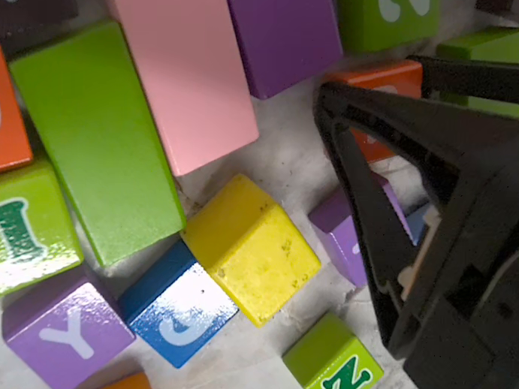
How wide does the yellow cube seen at (246, 243) measure, in centimetres?
=> Approximately 3.8 centimetres.
distance camera the yellow cube seen at (246, 243)
[centimetres]
=> The depth is 14.8 centimetres.
What depth would a depth sensor at the camera report for the long green block seen at (502, 43), in centimetres?
=> Maybe 17.8 centimetres.
